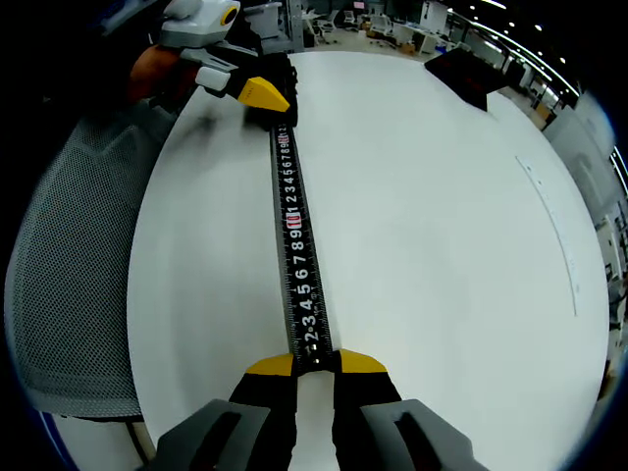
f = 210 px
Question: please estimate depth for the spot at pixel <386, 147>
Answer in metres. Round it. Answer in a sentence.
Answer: It's roughly 0.19 m from the lens.

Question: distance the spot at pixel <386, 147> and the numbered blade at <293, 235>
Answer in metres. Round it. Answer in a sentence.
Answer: They're about 0.14 m apart.

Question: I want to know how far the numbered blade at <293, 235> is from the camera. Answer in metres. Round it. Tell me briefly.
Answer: Depth: 0.13 m.

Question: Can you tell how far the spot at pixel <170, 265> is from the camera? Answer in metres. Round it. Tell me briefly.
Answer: Close to 0.15 m.

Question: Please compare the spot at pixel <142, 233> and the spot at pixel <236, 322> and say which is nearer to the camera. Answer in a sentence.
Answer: That would be the spot at pixel <236, 322>.

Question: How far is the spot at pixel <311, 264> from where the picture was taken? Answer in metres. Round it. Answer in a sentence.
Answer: It's 0.13 m away.

